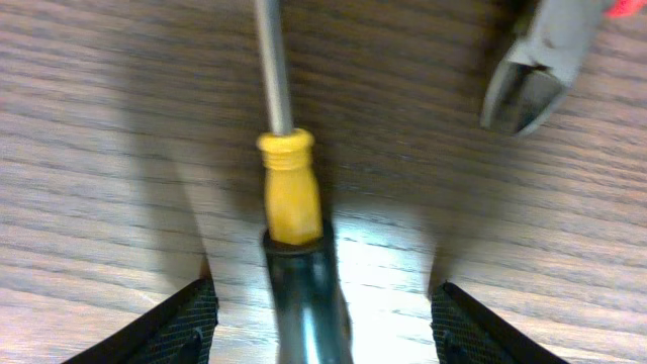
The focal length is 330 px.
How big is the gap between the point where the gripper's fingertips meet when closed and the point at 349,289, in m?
0.008

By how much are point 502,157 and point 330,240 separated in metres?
0.048

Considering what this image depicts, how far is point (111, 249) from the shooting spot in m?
0.089

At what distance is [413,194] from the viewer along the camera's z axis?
0.281ft

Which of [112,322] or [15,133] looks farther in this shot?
[112,322]

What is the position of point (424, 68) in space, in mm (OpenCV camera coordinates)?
(22, -26, 73)

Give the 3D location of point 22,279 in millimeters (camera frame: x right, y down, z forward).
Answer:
(-86, 28, 93)

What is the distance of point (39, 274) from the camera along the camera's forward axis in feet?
0.302

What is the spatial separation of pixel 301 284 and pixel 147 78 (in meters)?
0.058

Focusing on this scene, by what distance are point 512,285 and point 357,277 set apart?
0.047 m

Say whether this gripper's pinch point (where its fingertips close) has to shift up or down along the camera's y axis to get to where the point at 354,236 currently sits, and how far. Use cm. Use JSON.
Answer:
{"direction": "up", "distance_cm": 1.9}

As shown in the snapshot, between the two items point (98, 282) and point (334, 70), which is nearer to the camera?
point (334, 70)

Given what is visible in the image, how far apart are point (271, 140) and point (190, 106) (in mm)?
23

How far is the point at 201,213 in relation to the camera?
3.39 inches

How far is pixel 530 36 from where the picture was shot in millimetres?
61

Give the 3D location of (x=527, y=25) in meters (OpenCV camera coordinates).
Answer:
(0.038, -0.030, 0.061)

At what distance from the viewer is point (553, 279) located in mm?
97

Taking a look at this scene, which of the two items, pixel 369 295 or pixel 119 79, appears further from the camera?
pixel 369 295

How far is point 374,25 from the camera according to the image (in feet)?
0.228

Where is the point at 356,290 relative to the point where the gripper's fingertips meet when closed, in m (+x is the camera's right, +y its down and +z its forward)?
(0.010, -0.002, 0.002)

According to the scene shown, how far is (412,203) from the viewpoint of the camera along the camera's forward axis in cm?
8.6

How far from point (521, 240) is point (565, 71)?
0.155 feet

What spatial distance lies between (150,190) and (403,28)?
72 mm

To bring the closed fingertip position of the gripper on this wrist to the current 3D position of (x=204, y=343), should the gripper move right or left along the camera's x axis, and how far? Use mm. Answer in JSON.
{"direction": "left", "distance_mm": 31}

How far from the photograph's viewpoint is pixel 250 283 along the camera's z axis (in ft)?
0.313
